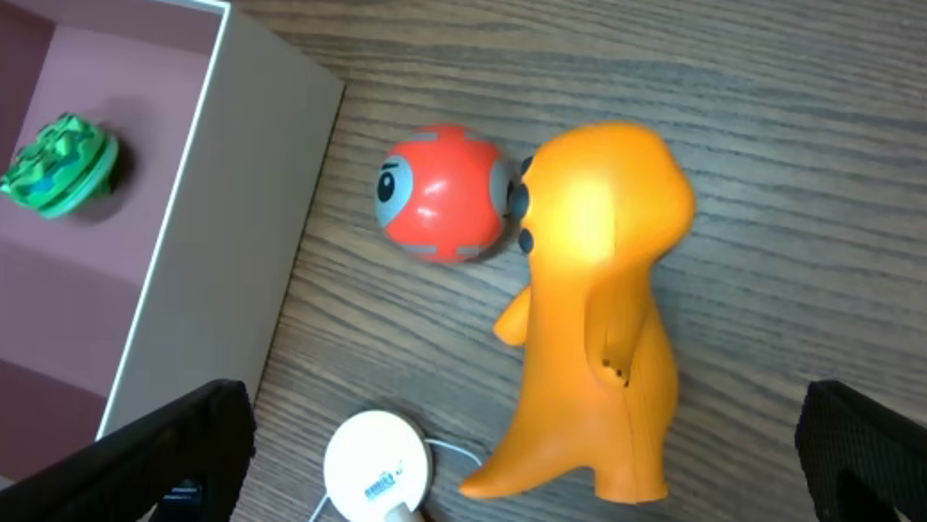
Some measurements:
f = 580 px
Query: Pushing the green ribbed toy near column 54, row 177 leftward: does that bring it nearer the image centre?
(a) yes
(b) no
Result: (b) no
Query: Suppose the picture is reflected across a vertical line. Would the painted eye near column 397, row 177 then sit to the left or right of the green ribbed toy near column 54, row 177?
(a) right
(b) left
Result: (b) left
